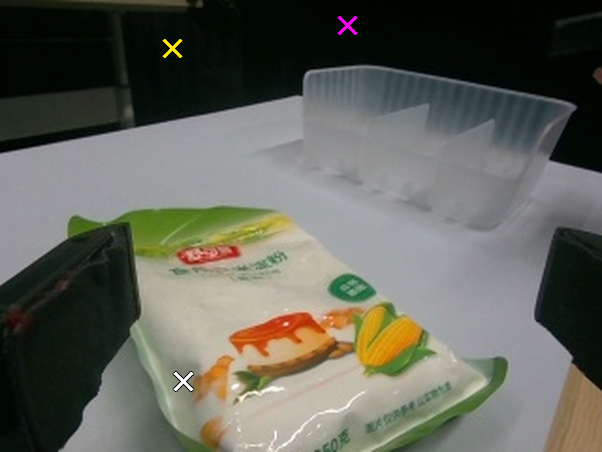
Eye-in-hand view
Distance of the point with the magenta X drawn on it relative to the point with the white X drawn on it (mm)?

~1158 mm

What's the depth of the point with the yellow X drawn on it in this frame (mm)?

~2245 mm

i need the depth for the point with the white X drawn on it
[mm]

~154 mm

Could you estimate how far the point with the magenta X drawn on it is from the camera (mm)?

~1122 mm

